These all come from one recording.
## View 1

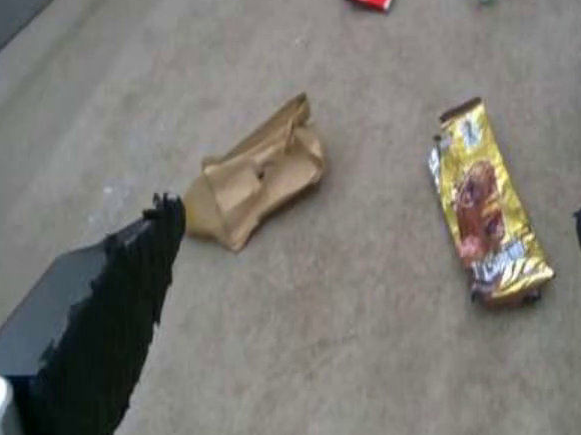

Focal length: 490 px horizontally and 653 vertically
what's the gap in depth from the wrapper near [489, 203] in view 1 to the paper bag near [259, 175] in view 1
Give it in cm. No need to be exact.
The paper bag near [259, 175] in view 1 is farther by 8 cm.
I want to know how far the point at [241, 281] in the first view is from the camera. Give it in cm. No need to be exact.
53 cm, roughly.
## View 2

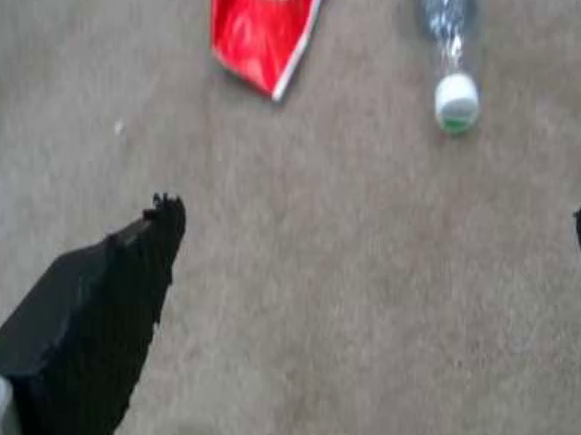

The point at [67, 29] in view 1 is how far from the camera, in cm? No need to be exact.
The point at [67, 29] in view 1 sits about 104 cm away.
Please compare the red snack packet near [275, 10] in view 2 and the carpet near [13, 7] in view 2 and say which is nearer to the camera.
The red snack packet.
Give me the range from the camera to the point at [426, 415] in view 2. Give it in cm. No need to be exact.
I'd say 28 cm.
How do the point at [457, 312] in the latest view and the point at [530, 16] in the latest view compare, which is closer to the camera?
The point at [457, 312] in the latest view is in front.
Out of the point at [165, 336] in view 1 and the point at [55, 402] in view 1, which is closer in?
The point at [55, 402] in view 1 is closest.
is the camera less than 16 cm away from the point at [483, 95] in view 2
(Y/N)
N.
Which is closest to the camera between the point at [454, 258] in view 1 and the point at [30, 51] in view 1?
The point at [454, 258] in view 1 is closer.
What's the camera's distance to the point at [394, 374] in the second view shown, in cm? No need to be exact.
The point at [394, 374] in the second view shown sits about 30 cm away.
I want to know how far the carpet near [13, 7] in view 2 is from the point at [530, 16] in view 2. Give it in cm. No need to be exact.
The distance is about 55 cm.
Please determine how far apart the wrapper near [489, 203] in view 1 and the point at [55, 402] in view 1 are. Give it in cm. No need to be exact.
Straight line: 46 cm.
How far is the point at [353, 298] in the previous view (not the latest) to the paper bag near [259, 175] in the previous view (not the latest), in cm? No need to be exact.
About 16 cm.
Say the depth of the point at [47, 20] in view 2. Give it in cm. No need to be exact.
The depth is 55 cm.
